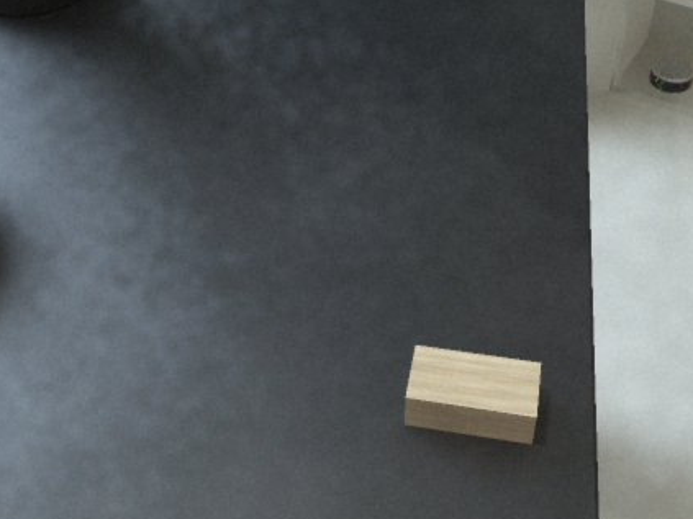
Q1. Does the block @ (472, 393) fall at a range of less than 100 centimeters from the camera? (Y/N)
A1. Y

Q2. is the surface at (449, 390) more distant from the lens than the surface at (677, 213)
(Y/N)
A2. N

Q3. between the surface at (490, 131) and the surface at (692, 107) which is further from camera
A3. the surface at (692, 107)

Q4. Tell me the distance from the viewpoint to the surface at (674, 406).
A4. 162.9 centimeters

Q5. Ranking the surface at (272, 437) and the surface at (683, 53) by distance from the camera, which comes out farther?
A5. the surface at (683, 53)

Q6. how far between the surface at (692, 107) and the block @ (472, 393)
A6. 175.0 centimeters

